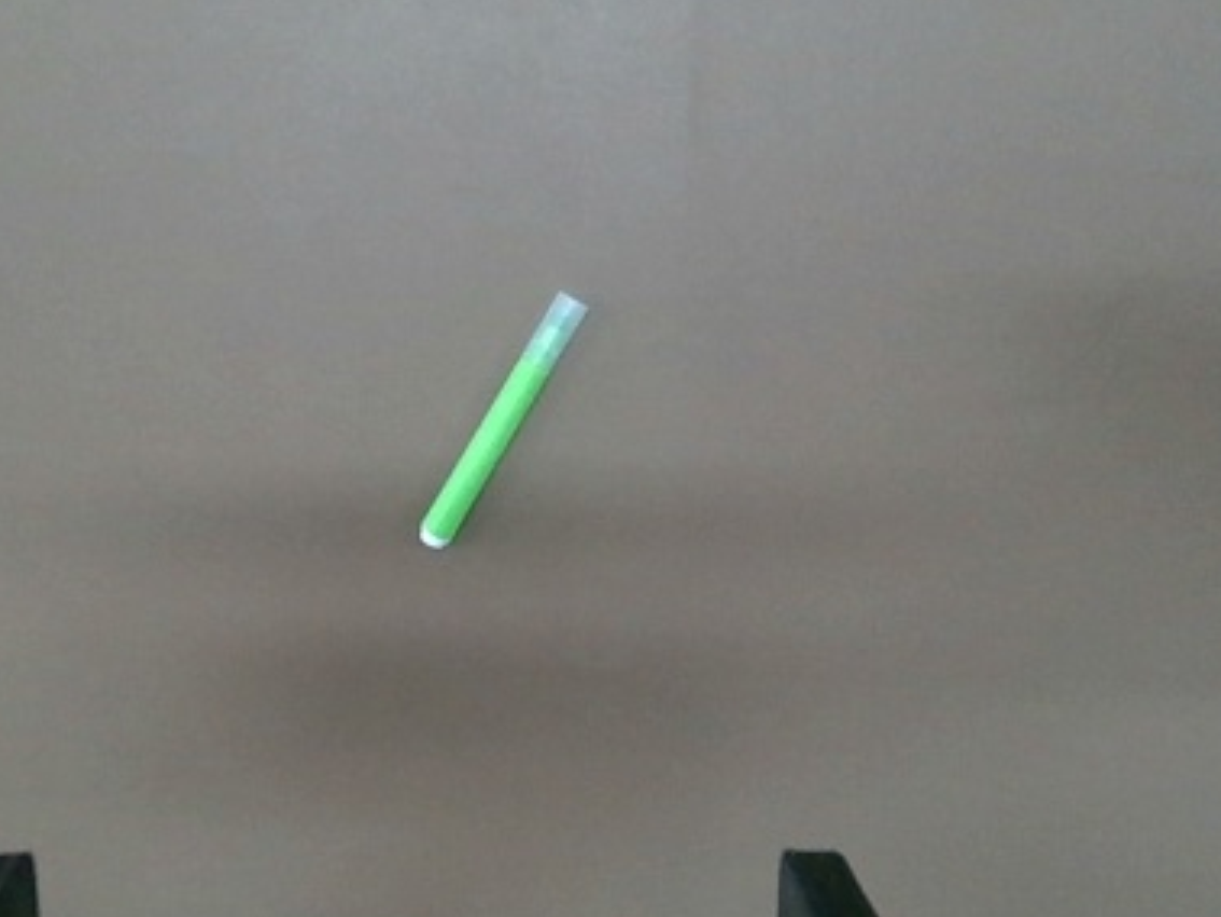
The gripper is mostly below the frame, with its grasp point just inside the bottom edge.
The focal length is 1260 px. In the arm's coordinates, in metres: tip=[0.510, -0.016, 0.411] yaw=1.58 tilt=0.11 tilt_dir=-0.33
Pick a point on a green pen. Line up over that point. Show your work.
Green pen: pixel (534, 366)
Where the gripper would land: (500, 367)
Offset right in the picture ≈ 0.016 m
Offset up in the picture ≈ 0.002 m
Picture right, in the arm's axes = (cos(yaw), sin(yaw)) = (cos(1.58), sin(1.58)) = (-0.009, 1.000)
Picture up, in the arm's axes = (-sin(yaw), cos(yaw)) = (-1.000, -0.009)
Move = offset right * picture right + offset up * picture up = 0.016 * (-0.009, 1.000) + 0.002 * (-1.000, -0.009) = (-0.002, 0.016) m
Target = tip + move = (0.510, -0.016) + (-0.002, 0.016) = (0.508, 0.000) m
Length of the move = sqrt((-0.002)^2 + 0.016^2) = 0.016 m
Lined up before moving (within 0.02 m)? 0.016 < 0.02, so yes
